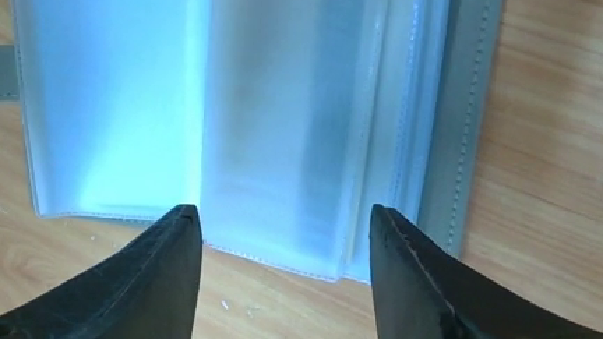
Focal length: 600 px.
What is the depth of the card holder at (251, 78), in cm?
19.4
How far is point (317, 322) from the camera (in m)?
0.216
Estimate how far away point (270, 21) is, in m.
0.172
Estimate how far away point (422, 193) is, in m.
0.184
